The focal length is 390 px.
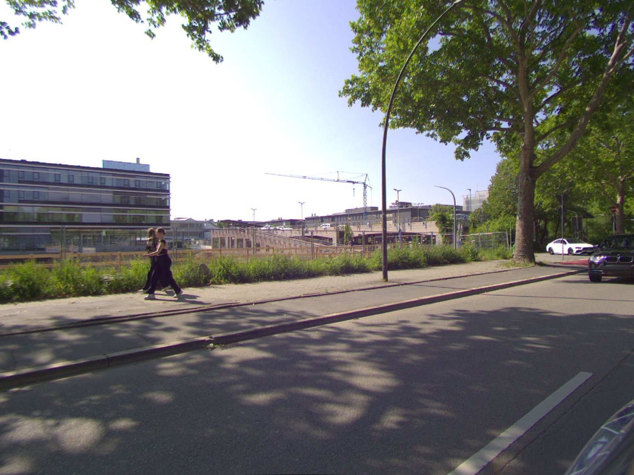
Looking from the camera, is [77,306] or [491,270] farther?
[491,270]

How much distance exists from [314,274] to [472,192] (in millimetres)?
41736

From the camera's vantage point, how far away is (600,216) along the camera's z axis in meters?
74.6

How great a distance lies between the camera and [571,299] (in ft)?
32.8

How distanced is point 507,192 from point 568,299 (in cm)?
4557

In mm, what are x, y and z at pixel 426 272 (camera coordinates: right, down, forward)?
(4537, 1414, 16558)

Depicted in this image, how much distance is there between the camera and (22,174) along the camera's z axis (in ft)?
241

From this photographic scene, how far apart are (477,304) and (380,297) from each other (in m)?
2.26

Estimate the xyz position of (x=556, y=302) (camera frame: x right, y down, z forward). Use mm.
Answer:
(5722, 1491, 9738)

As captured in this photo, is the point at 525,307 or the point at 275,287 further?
the point at 275,287

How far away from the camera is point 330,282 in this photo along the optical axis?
1276 centimetres

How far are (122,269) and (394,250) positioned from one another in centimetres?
1326

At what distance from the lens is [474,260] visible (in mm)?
24252

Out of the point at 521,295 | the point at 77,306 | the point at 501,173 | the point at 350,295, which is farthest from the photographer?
the point at 501,173

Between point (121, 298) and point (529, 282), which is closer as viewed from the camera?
point (121, 298)

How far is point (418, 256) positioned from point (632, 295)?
10159 millimetres

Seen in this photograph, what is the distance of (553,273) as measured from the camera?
16.9m

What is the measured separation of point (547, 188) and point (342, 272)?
117ft

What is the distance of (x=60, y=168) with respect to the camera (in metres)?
77.3

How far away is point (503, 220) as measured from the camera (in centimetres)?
4676

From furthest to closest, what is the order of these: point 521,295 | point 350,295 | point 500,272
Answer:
point 500,272, point 521,295, point 350,295

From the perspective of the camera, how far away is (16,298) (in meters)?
8.92

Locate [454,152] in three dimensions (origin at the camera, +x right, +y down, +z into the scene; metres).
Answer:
(10.40, -6.21, 30.30)
